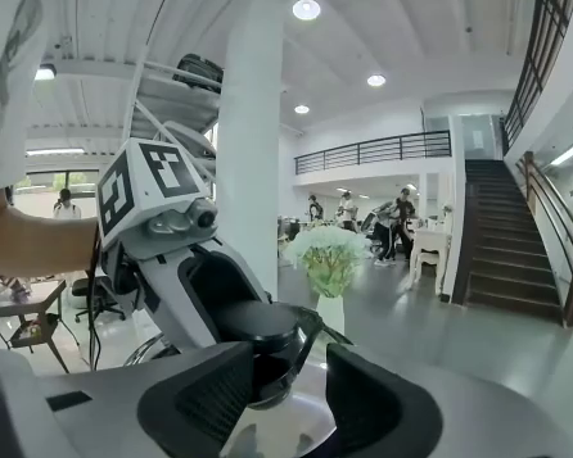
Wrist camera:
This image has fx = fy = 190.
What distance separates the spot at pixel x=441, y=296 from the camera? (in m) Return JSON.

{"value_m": 1.762}

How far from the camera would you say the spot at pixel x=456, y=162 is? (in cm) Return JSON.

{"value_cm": 167.8}

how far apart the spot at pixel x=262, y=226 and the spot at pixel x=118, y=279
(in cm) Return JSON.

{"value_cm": 84.5}

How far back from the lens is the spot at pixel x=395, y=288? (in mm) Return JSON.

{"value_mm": 2300}

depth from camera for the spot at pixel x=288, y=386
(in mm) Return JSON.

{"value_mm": 122}

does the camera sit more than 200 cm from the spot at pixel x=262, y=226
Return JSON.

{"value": false}

